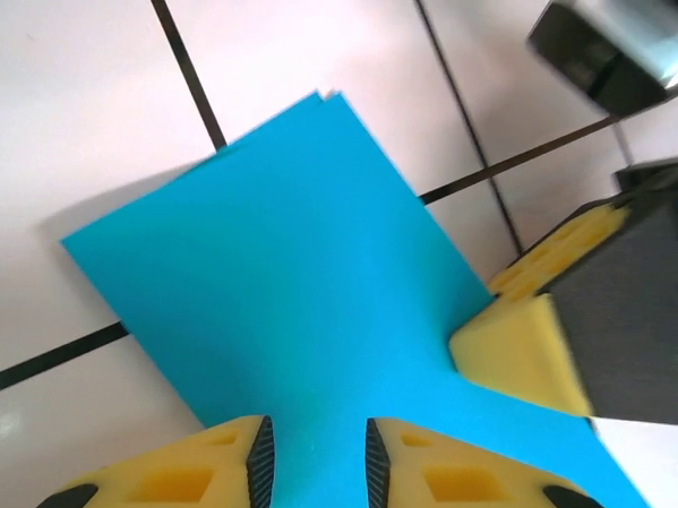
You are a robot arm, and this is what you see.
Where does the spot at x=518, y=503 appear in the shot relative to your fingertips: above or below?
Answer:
below
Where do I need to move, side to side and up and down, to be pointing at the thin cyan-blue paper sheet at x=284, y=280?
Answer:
left 0.010 metres; up 0.014 metres
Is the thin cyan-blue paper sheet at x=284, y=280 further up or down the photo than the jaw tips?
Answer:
up
